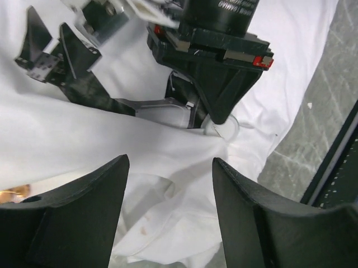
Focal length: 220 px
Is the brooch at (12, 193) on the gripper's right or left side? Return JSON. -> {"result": "left"}
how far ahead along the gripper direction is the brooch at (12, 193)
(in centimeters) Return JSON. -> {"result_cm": 0.5}
